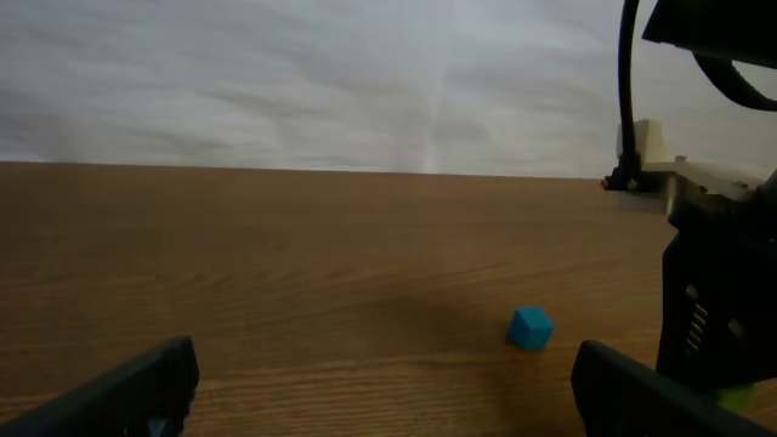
- State the distance between the gripper fingertips and the lone blue cube.
- Approx. 28.4 cm.
